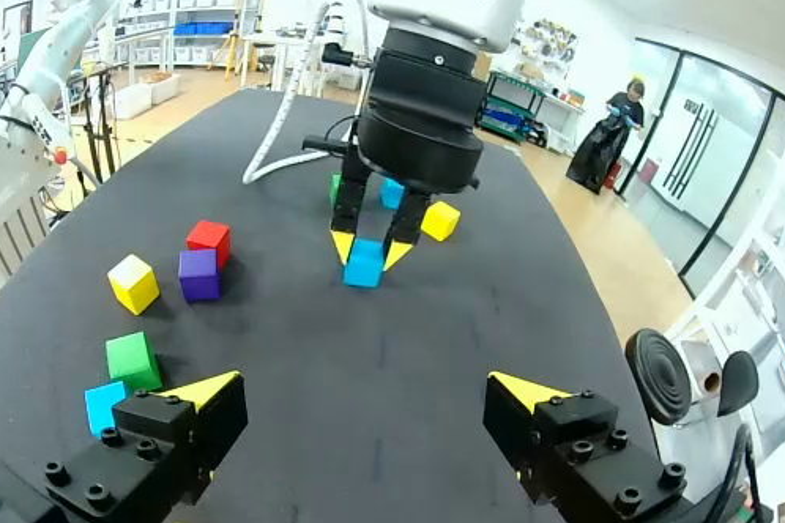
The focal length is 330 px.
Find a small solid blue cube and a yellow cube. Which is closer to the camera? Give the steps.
Small solid blue cube: pixel (364, 265), depth ~ 28.7 cm
Yellow cube: pixel (134, 281), depth ~ 20.1 cm
Comparison: 20.1 < 28.7
Answer: yellow cube
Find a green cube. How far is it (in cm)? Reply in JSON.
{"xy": [131, 355], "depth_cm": 16.3}
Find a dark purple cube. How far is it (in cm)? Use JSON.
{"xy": [197, 263], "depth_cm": 23.3}
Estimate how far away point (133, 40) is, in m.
1.934
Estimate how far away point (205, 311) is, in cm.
23.8
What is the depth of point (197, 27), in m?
3.140
